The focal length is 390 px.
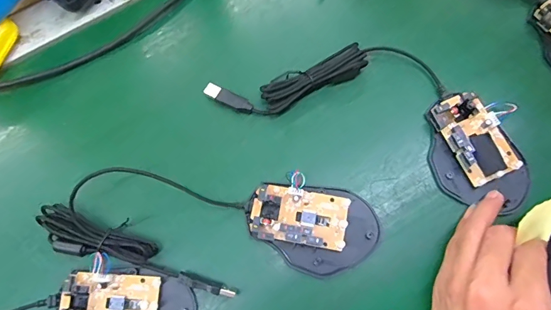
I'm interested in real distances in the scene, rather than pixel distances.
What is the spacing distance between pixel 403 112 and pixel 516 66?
0.394 ft

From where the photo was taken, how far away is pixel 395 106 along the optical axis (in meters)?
0.360

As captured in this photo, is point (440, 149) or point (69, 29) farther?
point (69, 29)

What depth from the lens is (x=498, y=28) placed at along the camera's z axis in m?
0.385

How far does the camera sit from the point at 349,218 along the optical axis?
0.322 meters

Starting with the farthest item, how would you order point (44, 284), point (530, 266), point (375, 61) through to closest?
point (375, 61)
point (44, 284)
point (530, 266)

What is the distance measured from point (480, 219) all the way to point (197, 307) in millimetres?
233

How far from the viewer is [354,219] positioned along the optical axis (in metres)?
0.323

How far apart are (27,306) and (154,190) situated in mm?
136

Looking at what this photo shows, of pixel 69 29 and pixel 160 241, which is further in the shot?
pixel 69 29

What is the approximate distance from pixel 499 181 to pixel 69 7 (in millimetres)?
427

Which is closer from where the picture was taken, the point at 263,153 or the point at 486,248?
the point at 486,248

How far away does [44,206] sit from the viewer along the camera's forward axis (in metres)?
0.327

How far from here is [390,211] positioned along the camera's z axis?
1.076 feet

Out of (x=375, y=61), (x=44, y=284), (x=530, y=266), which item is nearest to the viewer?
(x=530, y=266)

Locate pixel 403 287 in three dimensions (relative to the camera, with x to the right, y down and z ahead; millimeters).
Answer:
(104, 108, 311)

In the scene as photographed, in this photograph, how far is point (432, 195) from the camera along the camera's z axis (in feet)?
1.085

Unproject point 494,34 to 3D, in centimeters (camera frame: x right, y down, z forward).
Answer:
(21.3, -11.7, 38.6)

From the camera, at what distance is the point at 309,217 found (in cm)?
32.0

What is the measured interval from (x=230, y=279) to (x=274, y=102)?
15.9cm

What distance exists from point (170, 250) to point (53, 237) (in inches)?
3.85

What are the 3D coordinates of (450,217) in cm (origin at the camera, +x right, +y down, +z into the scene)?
(14.7, 5.3, 32.5)

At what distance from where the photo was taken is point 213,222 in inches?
12.98
